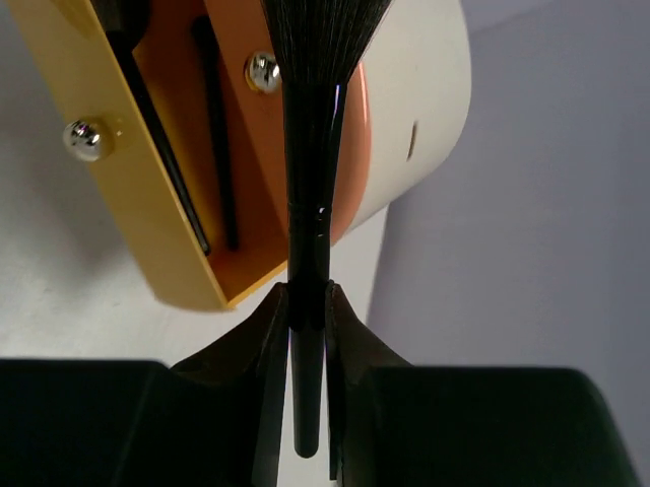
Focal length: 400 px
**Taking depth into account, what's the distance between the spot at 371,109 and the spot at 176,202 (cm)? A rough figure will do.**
11

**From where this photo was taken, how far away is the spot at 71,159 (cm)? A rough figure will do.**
32

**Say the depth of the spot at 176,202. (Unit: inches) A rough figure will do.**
8

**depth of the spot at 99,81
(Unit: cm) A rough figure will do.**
19

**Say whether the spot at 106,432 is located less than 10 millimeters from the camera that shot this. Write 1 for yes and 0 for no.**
0

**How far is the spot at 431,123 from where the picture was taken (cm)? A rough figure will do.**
26

